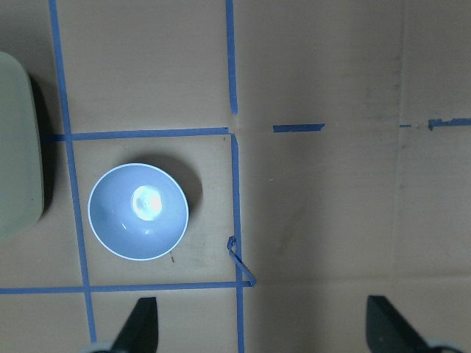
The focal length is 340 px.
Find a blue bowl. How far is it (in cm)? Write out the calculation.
Pixel: (137, 205)
Opposite edges: (102, 176), (173, 247)
Size in pixels = √((173 - 102)² + (247 - 176)²) = 100 px
Actual size ≈ 13.8 cm
Depth = focal length × actual size / size in pixels = 340 × 13.8 / 100 = 46.9 cm
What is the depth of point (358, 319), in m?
0.545
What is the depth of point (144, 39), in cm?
46.9
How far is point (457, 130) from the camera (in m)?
0.489
